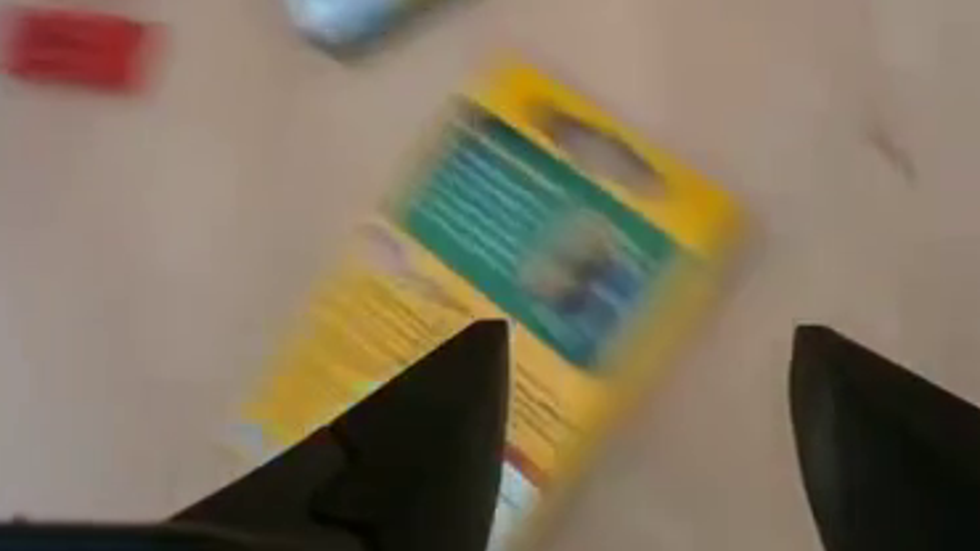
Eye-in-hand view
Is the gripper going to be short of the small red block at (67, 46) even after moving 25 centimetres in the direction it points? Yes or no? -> no
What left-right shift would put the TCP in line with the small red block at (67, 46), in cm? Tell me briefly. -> About 15.6 centimetres left, I think.
